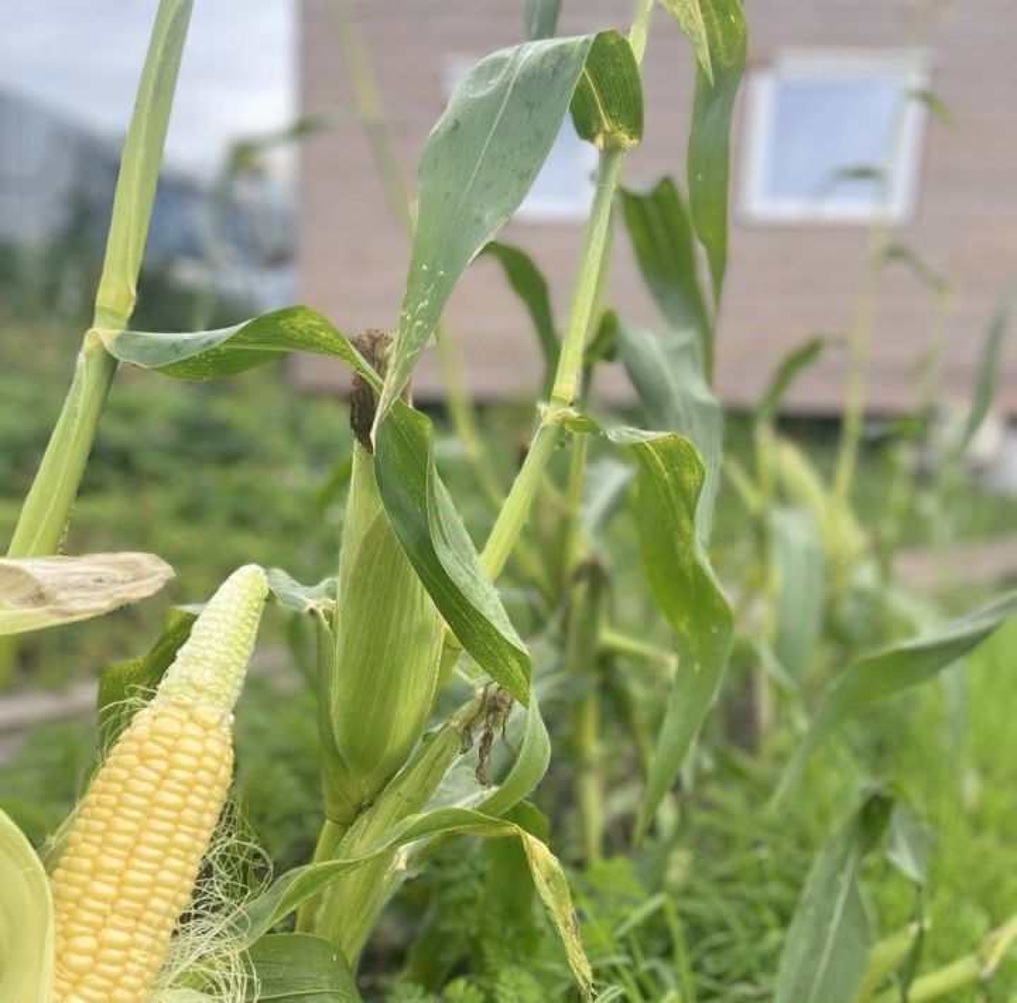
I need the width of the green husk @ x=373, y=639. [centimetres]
around 5.1 centimeters

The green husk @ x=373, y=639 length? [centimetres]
around 23.3 centimeters

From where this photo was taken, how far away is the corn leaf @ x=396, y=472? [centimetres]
around 68.7 centimeters

